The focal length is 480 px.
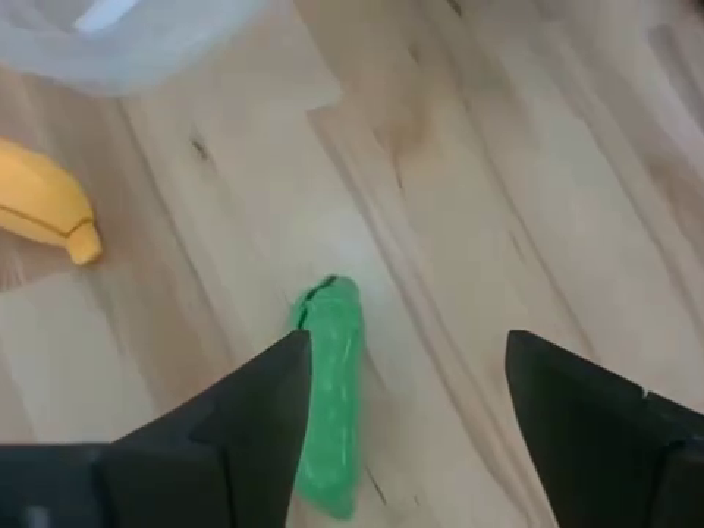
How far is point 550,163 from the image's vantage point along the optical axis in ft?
0.782

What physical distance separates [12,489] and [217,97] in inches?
8.45

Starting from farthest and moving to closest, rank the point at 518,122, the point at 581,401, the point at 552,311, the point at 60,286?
the point at 518,122
the point at 552,311
the point at 60,286
the point at 581,401

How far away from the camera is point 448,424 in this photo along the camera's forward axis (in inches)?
8.04

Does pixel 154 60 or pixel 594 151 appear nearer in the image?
pixel 154 60

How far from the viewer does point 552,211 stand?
0.233m

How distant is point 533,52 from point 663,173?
0.094 m

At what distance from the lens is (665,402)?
69mm

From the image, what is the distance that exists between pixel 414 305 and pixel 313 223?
0.059m

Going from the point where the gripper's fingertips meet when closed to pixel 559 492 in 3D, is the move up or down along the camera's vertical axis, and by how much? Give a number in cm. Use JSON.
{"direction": "down", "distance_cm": 2.0}

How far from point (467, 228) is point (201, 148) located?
0.420 ft

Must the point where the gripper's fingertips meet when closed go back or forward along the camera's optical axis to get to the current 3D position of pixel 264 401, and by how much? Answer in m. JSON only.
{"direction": "back", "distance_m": 0.037}

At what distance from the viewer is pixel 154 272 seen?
0.668 ft

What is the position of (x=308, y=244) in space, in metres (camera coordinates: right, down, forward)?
(-0.019, -0.009, 0.214)

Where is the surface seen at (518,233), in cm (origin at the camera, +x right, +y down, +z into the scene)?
(8.0, -1.4, 22.8)

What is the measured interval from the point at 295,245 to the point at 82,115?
0.112 m

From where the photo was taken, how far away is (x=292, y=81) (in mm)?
231

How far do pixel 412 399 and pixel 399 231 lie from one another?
0.249 ft

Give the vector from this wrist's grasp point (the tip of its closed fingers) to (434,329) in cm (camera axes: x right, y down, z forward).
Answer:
(2.4, 0.9, 10.4)

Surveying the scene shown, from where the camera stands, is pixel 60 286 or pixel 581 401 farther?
pixel 60 286

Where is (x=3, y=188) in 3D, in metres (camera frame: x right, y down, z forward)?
(-0.126, -0.027, 0.175)

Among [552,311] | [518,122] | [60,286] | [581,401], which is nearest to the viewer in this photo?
[581,401]

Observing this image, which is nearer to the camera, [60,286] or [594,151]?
[60,286]

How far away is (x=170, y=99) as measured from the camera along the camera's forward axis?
0.729ft

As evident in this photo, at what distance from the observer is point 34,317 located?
19.4 cm

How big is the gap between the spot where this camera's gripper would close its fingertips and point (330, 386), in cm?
7.2

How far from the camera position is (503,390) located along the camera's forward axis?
210 mm
